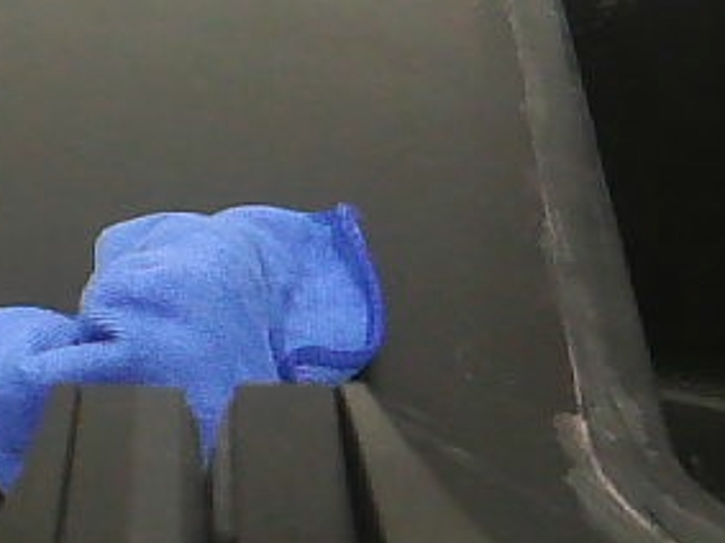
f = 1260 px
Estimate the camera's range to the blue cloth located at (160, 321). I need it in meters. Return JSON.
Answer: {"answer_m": 0.287}
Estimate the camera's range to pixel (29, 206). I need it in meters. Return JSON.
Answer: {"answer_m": 0.416}
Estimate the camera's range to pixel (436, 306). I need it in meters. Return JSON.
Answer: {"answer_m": 0.400}
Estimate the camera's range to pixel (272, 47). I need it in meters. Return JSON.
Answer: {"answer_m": 0.540}
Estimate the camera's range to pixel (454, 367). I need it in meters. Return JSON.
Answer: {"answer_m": 0.377}
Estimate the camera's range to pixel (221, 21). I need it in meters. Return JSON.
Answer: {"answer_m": 0.553}
